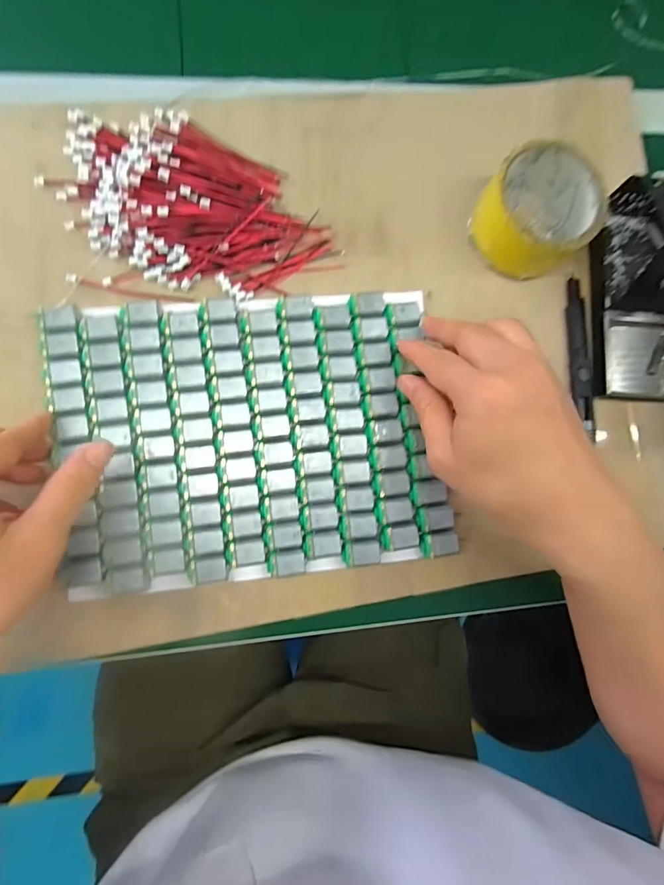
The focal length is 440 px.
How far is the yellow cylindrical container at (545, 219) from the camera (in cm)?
34.0
